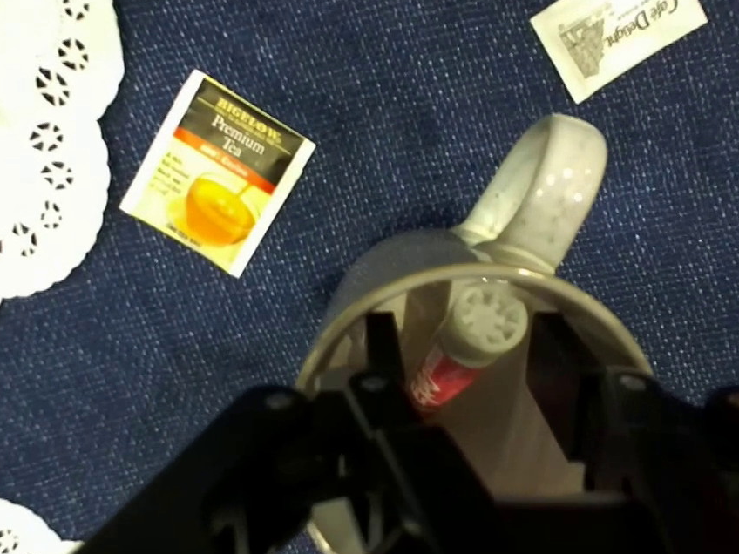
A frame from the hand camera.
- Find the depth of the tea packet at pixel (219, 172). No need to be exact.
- 255 mm
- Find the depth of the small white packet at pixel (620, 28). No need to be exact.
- 250 mm
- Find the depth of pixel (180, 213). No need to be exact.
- 259 mm
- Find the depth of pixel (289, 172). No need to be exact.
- 257 mm
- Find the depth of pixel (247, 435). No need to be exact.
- 107 mm
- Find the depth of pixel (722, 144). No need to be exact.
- 260 mm
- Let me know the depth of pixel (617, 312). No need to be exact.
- 272 mm
